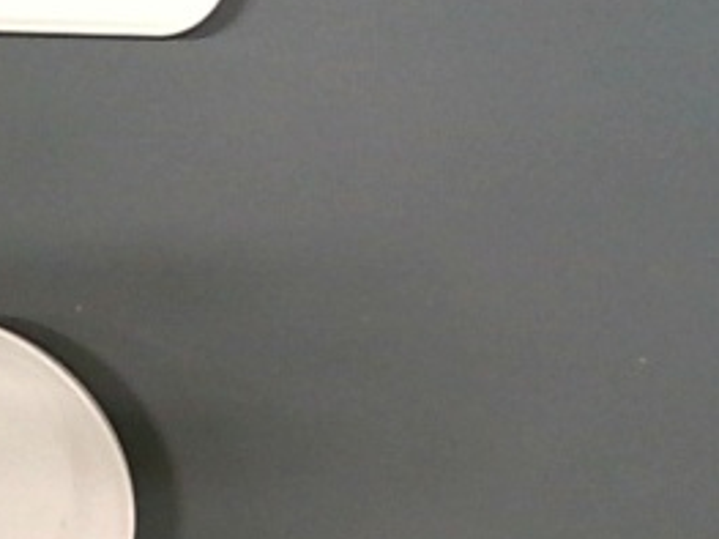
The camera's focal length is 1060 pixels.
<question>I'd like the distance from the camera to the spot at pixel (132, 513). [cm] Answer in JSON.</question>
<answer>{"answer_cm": 53.5}</answer>
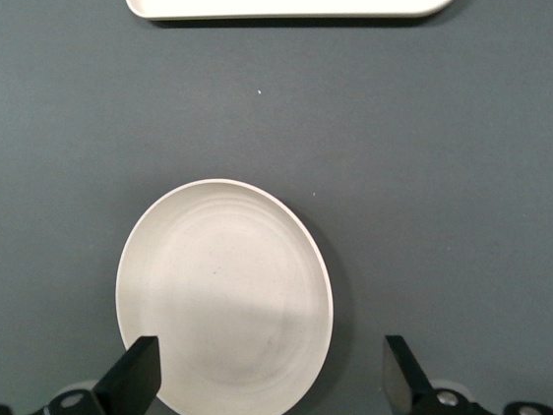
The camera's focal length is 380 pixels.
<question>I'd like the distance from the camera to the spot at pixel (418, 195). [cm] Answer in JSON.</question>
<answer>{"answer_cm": 27.9}</answer>
